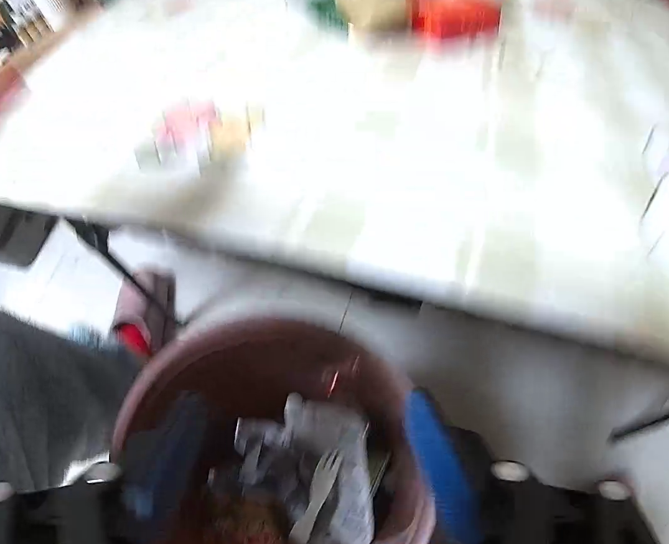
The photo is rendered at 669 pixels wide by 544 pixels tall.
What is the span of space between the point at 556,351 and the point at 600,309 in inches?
21.43

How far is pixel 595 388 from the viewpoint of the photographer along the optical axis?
1.703ft

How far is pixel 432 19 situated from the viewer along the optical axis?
0.631 feet

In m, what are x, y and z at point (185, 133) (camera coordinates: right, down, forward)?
(-0.085, -0.082, 0.201)

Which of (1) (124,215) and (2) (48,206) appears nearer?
(1) (124,215)

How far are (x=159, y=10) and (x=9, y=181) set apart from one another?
31.4 centimetres

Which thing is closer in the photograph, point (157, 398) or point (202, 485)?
point (157, 398)

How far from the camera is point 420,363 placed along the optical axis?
0.602 metres

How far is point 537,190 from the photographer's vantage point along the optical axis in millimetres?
144

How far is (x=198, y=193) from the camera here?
0.172 meters

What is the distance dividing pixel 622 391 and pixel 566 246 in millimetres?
594

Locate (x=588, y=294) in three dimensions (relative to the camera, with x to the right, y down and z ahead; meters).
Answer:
(0.094, 0.006, 0.119)

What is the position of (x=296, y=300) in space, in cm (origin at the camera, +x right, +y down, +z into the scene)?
(-6.9, 5.2, 69.5)

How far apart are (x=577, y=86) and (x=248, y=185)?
0.670 ft

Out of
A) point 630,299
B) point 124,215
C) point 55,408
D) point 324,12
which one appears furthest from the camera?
point 55,408

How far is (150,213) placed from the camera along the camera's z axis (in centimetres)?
17.1

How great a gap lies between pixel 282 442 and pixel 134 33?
495 mm

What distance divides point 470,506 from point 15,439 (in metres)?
0.314

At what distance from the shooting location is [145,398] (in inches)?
11.10

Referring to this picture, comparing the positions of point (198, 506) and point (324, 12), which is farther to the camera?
point (198, 506)

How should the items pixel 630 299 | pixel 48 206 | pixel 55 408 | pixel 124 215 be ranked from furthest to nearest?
1. pixel 55 408
2. pixel 48 206
3. pixel 124 215
4. pixel 630 299

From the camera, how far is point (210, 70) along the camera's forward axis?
239 millimetres

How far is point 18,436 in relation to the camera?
8.07 inches
